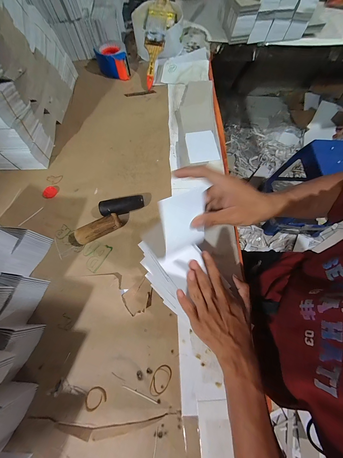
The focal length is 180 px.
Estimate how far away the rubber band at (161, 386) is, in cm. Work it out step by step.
Edge pixels: (166, 364), (155, 396)
Real span: about 6.0 cm
Span in the image = sqrt((166 - 155)^2 + (396 - 364)^2) = 34 px
Distance = focal length * real span / span in the image = 180 * 6.0 / 34 = 31.8 cm
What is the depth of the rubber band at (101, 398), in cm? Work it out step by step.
Edge pixels: (94, 386), (94, 410)
Real span: about 4.2 cm
Span in the image = 410 - 386 = 24 px
Distance = focal length * real span / span in the image = 180 * 4.2 / 24 = 31.5 cm
